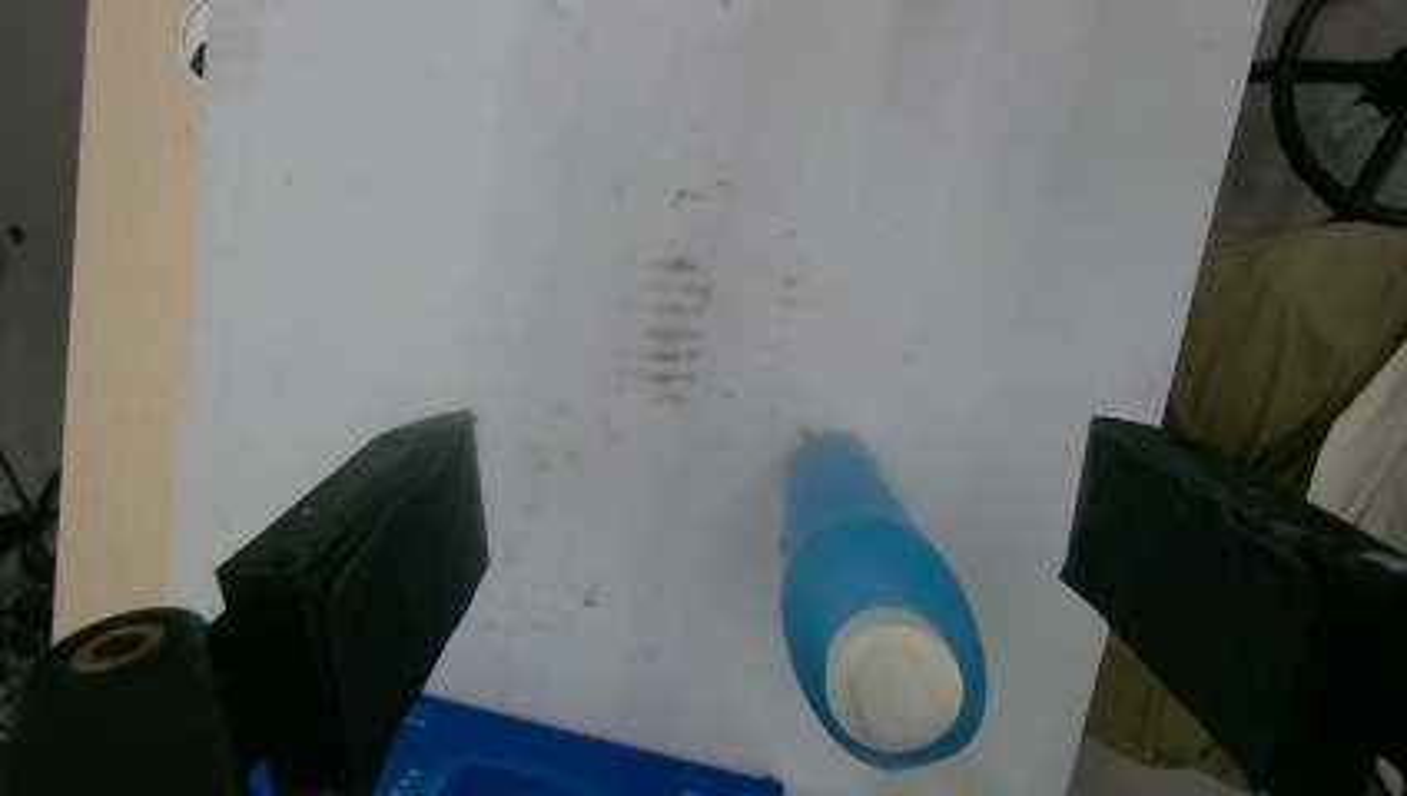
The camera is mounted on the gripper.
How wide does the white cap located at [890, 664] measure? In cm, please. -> The white cap located at [890, 664]: about 3.1 cm.
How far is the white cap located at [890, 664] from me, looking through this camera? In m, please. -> 0.167 m or so.
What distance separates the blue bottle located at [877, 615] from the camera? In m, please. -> Its depth is about 0.181 m.
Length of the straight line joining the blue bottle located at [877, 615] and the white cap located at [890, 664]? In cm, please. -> Roughly 1.6 cm.
